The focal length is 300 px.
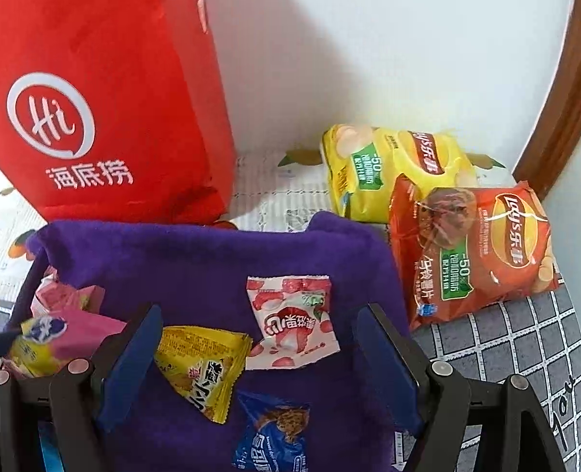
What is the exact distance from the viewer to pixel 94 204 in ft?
0.779

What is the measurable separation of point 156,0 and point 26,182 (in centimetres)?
22.5

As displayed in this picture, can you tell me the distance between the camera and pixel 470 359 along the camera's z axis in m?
0.202

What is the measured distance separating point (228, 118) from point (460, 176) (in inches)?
10.06

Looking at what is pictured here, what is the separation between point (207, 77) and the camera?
203mm

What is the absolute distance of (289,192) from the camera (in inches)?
12.27

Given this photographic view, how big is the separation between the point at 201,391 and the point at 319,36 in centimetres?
31.7

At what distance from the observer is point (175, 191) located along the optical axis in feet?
0.759

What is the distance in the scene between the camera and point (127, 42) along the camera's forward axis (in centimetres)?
12.3

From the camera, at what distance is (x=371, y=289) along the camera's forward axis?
0.209m

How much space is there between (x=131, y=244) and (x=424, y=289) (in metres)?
0.249

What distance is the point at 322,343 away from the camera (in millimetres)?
201

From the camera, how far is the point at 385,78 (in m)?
0.282

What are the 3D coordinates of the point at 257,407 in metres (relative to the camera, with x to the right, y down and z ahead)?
(-0.020, 0.117, 0.179)

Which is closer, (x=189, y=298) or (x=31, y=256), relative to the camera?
(x=189, y=298)

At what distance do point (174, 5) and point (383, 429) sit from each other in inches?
11.23

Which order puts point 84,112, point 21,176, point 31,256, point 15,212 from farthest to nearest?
point 15,212
point 31,256
point 21,176
point 84,112

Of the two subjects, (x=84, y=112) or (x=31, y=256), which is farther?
(x=31, y=256)

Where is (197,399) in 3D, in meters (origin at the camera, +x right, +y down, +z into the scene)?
(-0.060, 0.112, 0.173)

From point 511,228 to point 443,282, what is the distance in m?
0.084

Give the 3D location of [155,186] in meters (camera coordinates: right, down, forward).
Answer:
(-0.110, -0.040, 0.224)

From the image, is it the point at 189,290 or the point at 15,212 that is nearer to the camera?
the point at 189,290

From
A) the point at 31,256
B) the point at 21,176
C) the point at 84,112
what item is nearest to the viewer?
the point at 84,112
